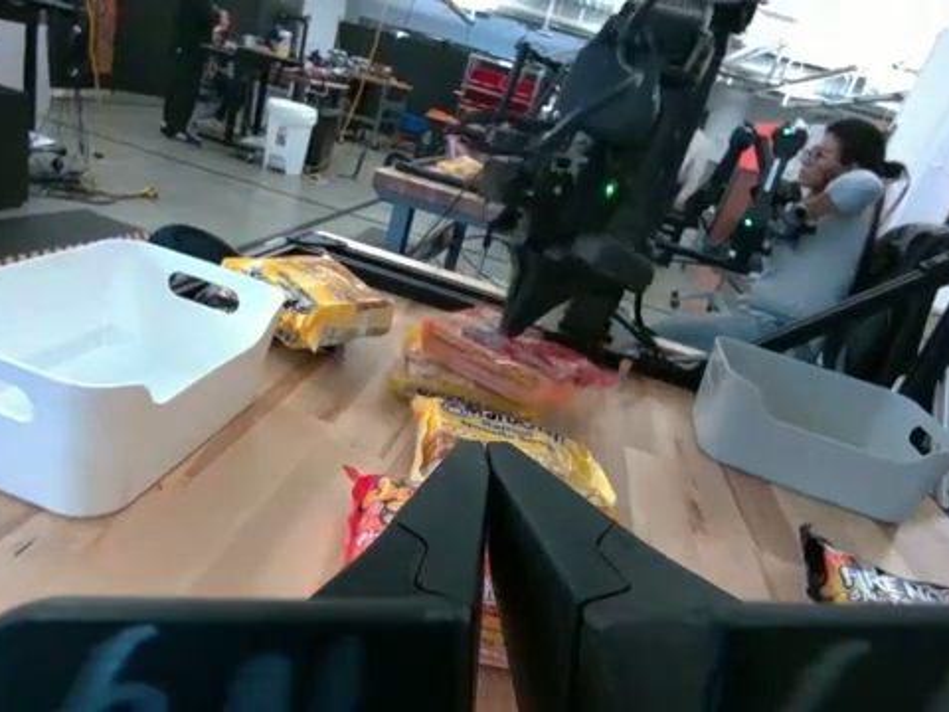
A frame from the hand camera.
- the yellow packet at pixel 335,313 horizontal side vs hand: left
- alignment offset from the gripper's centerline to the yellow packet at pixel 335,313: left by 9.1 cm, then down by 8.5 cm
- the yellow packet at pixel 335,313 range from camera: 51.9 cm
